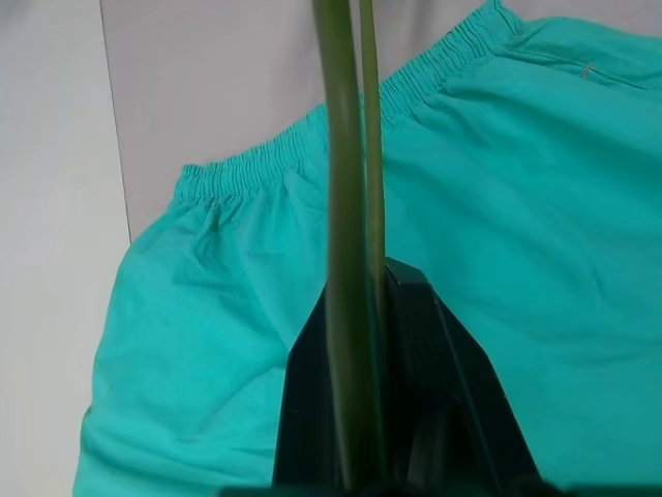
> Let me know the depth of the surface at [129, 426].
9.4 inches
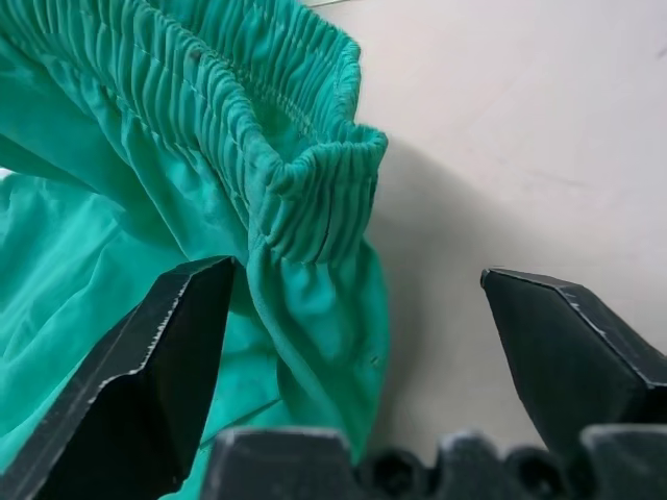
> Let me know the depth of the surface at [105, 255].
7.0 inches
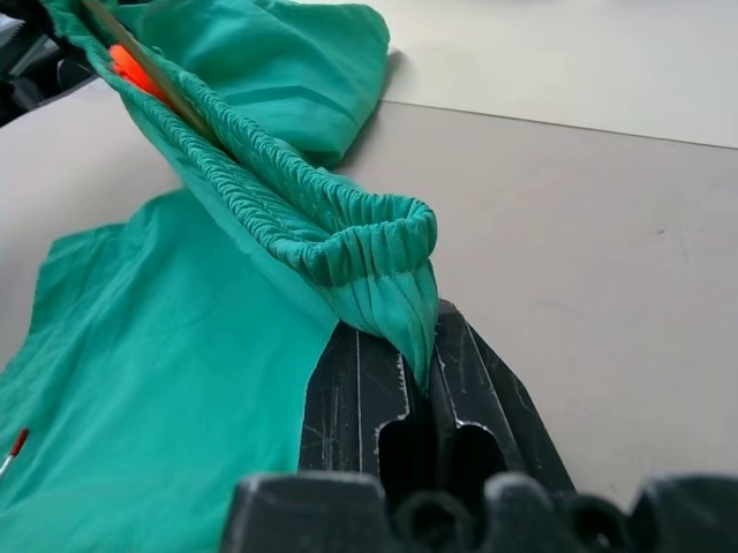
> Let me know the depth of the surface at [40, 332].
10.3 inches
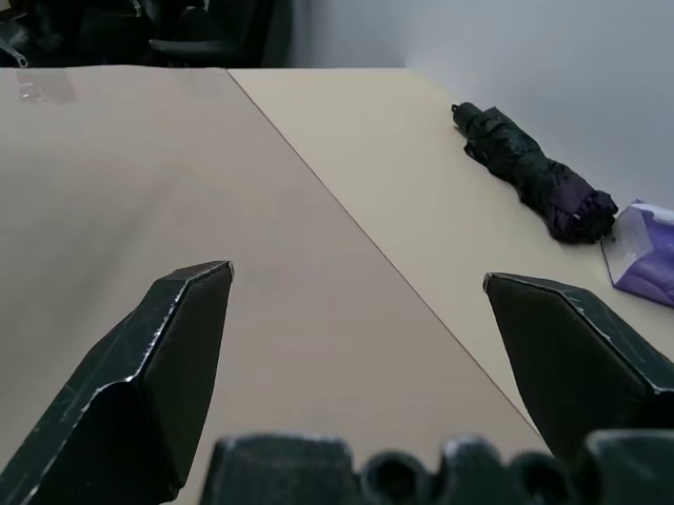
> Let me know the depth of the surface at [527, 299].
3.3 inches
